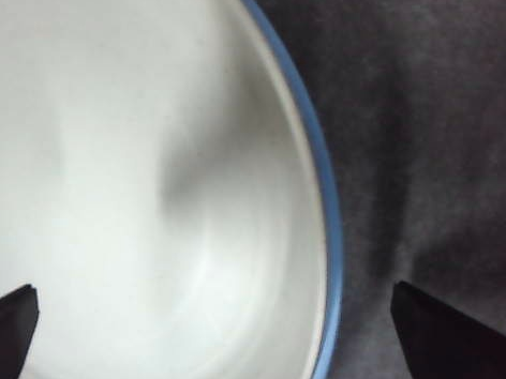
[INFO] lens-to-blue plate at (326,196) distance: 12 cm.
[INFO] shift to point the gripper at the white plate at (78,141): Left 5 cm / up 3 cm.
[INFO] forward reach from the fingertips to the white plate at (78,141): 6 cm.
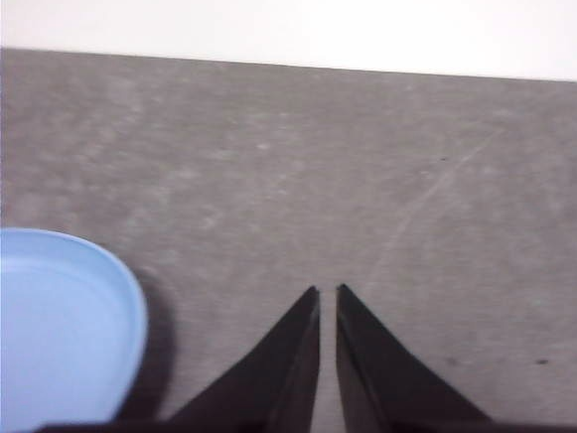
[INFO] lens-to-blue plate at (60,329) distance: 26 cm.
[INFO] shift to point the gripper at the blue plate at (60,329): Left 15 cm / down 9 cm.
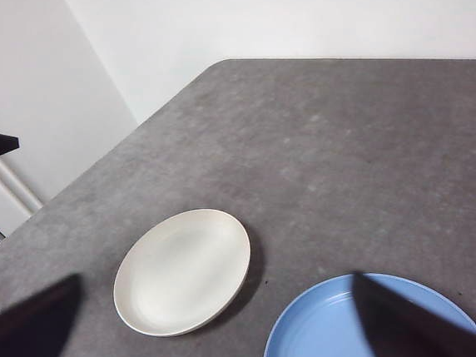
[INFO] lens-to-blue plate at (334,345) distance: 38 cm.
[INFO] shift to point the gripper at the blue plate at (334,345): Right 12 cm / down 21 cm.
